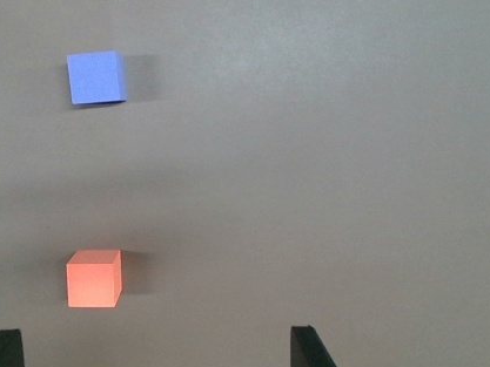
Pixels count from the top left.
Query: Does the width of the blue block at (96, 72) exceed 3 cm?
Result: Yes.
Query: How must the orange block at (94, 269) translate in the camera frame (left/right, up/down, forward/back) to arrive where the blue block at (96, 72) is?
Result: 1.1 cm to the right; 24.7 cm up; 4.1 cm back.
